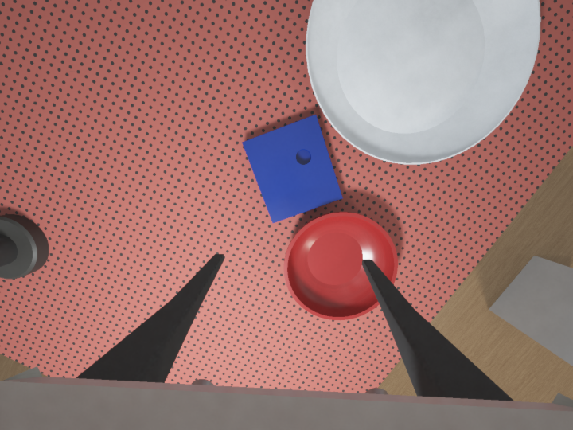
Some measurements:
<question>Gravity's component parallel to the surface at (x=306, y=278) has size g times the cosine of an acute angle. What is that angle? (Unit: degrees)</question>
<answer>63°</answer>
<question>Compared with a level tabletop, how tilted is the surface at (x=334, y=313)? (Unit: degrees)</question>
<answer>78°</answer>
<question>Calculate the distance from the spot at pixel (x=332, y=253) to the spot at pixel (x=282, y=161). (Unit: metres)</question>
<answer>0.15 m</answer>
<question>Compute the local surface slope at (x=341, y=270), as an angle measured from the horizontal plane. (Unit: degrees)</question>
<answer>0°</answer>
